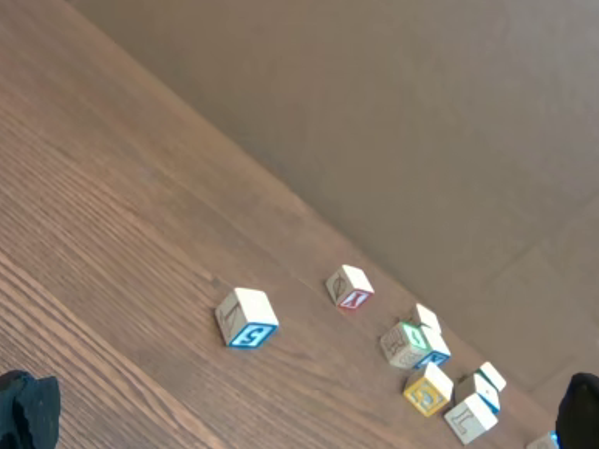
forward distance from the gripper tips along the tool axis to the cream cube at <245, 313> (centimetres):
21.4
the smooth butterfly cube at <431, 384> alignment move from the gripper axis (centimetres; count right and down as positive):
[12.5, 25.1]
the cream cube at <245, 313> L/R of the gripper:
left
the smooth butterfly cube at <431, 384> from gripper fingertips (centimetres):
38.7
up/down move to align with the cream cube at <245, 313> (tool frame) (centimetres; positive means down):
13.6
